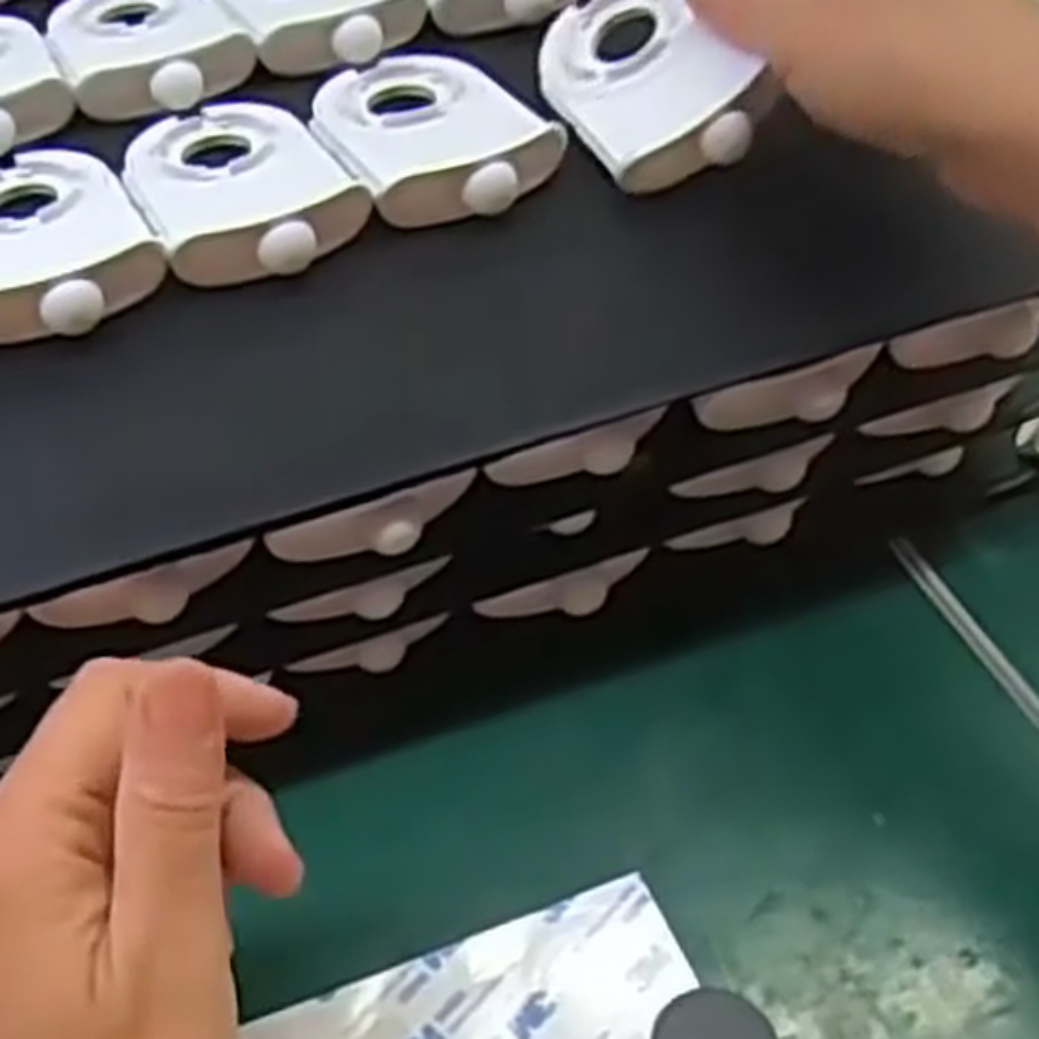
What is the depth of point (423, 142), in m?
0.427
